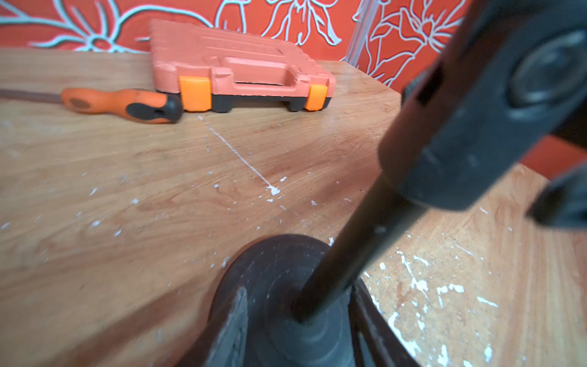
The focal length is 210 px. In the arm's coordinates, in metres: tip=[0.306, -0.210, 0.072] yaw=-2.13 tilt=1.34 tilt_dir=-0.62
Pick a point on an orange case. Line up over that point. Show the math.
Orange case: pixel (241, 66)
Going straight down, the gripper lands at: (297, 294)
Error right in the image ≈ -0.082 m
Error up in the image ≈ 0.281 m
Image right, in the arm's axes = (cos(yaw), sin(yaw)) = (cos(-2.13), sin(-2.13)) = (-0.531, -0.848)
Image up, in the arm's axes = (-sin(yaw), cos(yaw)) = (0.848, -0.531)
Move = error right * image right + error up * image up = -0.082 * (-0.531, -0.848) + 0.281 * (0.848, -0.531) = (0.282, -0.080) m
Goal = tip + move = (0.306, -0.210) + (0.282, -0.080) = (0.588, -0.290) m
Length of the move = sqrt(0.282^2 + (-0.080)^2) = 0.293 m
Lined up already (within 0.02 m)? 0.293 >= 0.02, so no
